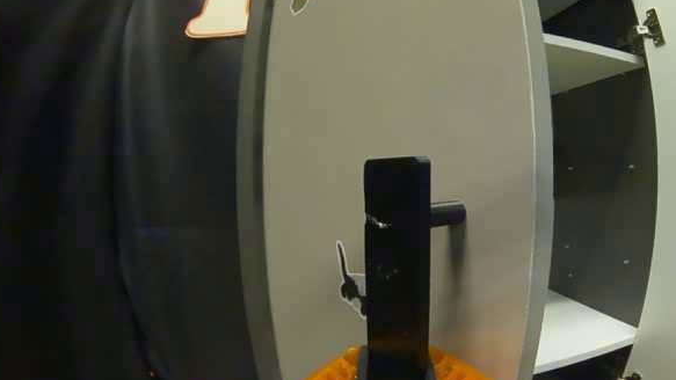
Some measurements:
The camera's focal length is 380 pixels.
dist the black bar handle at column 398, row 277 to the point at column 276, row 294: 21.9 centimeters
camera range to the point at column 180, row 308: 76.9 centimeters
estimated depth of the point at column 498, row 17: 11.2 centimeters
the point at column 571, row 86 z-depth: 53.5 centimeters
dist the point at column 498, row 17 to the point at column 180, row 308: 87.2 centimeters
